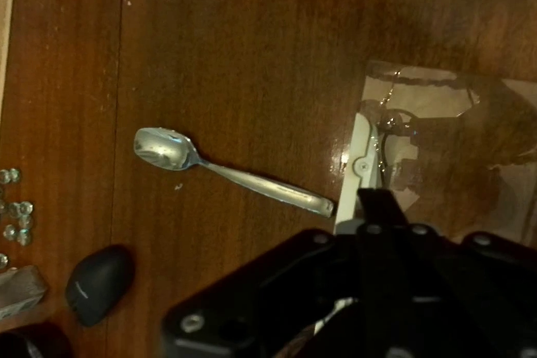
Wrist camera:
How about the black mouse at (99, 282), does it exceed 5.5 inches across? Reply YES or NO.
NO.
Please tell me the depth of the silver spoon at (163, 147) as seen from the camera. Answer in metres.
0.357
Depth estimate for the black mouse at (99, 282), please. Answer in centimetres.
40.0
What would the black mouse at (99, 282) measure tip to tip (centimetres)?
8.9
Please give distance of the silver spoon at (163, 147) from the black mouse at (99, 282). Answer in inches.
6.6
